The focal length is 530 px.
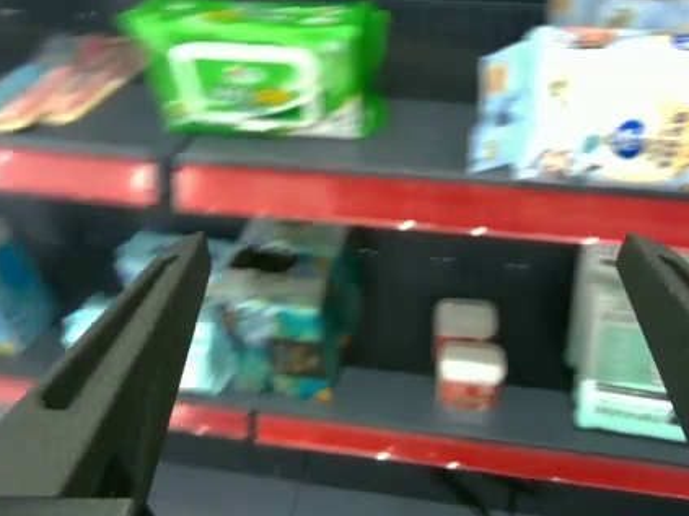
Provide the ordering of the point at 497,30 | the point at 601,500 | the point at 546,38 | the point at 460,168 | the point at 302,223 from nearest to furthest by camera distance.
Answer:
the point at 546,38
the point at 460,168
the point at 497,30
the point at 302,223
the point at 601,500

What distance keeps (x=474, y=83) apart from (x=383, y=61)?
0.375 feet

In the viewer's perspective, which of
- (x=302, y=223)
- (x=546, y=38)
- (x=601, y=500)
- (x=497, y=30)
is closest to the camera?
(x=546, y=38)

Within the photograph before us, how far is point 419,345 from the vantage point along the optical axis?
77.8 centimetres

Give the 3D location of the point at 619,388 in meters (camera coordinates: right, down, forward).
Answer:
(0.353, 0.167, 0.654)

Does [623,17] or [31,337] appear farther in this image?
[31,337]

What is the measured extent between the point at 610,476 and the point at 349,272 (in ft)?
1.395

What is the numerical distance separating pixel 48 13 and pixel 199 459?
75.4 cm

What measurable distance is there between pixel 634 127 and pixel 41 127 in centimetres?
50.6

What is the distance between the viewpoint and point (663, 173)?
0.387m

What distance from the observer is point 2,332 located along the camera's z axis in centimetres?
75.4

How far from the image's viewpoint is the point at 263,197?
17.93 inches

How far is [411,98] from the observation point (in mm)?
538

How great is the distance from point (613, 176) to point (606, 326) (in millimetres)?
337

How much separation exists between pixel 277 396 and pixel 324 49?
1.514ft

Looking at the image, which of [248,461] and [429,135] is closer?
[429,135]

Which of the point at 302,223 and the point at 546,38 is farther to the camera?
the point at 302,223

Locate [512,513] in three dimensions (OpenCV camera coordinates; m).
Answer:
(0.299, 0.455, 0.914)

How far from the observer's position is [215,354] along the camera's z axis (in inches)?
27.29

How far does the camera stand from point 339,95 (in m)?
0.448

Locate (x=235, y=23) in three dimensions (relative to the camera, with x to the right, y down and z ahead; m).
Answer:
(-0.084, -0.183, 0.426)

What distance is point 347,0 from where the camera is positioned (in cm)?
63.5

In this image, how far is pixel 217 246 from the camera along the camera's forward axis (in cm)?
81.0
